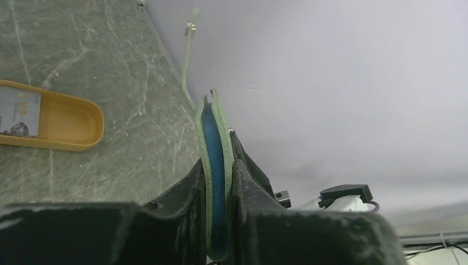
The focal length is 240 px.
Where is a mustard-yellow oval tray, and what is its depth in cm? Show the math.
Position in the image: (72, 116)
Edges: (47, 148), (53, 92)
Size in pixels = sqrt((53 - 47)^2 + (148 - 92)^2) = 56 px
Actual size ≈ 10.9 cm
Depth = focal length * actual size / size in pixels = 240 * 10.9 / 56 = 46.7 cm
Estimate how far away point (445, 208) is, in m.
0.615
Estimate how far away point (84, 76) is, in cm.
54.8
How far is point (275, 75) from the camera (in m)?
0.685
